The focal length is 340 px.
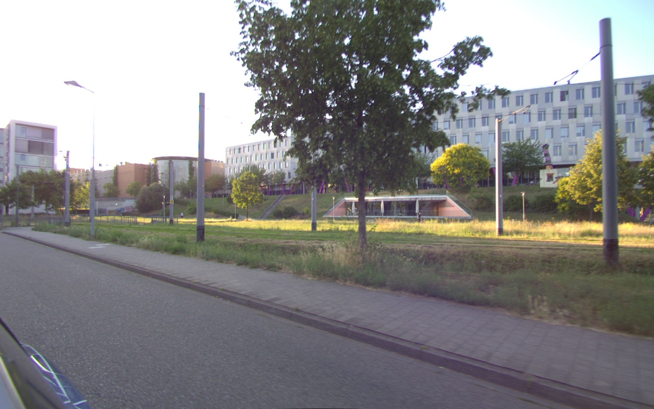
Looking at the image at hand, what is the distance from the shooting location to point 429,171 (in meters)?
7.21

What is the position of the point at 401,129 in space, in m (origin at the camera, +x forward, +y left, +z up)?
(6.44, -1.50, 1.36)

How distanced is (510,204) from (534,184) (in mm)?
14423

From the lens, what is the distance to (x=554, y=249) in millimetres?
10761

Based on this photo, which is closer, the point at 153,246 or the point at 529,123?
the point at 153,246

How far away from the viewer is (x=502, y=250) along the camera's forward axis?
1044 centimetres

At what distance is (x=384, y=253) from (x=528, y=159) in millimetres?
66595

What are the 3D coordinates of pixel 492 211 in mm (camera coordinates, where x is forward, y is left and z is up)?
(54434, -27281, -1286)

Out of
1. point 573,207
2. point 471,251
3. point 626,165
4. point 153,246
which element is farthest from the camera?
point 573,207

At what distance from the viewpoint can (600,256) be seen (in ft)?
31.0

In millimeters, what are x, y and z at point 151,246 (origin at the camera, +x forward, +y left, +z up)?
(12684, 6371, -1551)

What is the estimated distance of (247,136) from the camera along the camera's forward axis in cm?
782

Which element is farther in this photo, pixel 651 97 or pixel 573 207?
pixel 573 207

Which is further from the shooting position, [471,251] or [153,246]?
[153,246]

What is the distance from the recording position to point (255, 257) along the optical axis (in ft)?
31.7

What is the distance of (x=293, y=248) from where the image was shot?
1221 cm

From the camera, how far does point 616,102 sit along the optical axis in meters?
9.03

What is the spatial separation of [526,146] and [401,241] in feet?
197

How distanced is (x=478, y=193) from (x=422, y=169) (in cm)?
6139

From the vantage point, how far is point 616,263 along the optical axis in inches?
348

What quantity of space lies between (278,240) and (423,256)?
20.2ft

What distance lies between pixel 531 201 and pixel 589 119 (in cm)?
3014

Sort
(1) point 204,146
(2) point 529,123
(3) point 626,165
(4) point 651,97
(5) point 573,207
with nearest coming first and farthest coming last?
(4) point 651,97 → (1) point 204,146 → (3) point 626,165 → (5) point 573,207 → (2) point 529,123
